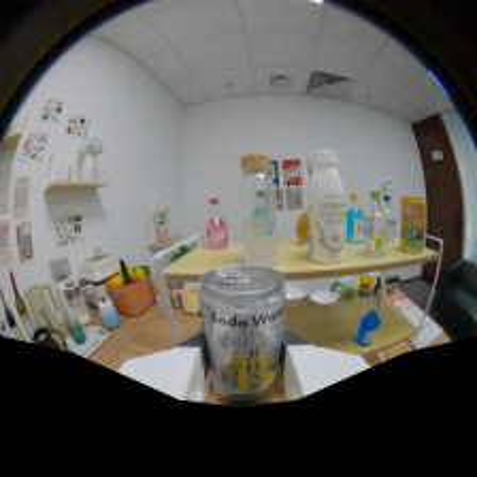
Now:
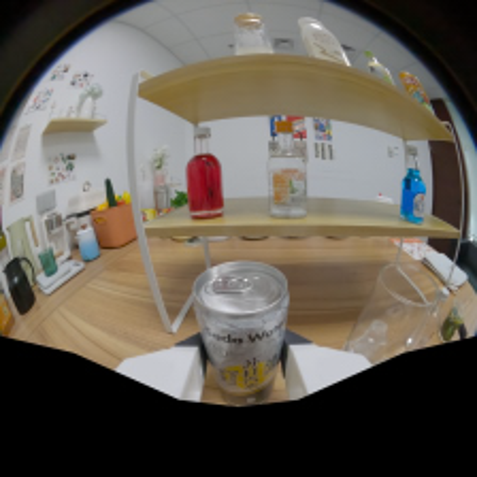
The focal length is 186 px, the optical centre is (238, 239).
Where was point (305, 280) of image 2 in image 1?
hidden
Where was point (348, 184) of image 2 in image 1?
hidden
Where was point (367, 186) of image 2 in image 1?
hidden
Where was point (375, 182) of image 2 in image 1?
hidden
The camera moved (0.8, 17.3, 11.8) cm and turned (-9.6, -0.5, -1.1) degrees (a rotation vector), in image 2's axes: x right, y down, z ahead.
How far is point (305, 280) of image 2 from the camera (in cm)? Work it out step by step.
Match in image 1: hidden, so can't triangulate
Depth by eye ~ 35.0 cm
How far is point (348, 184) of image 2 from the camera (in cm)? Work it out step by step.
Match in image 1: hidden, so can't triangulate
Depth by eye ~ 173.0 cm
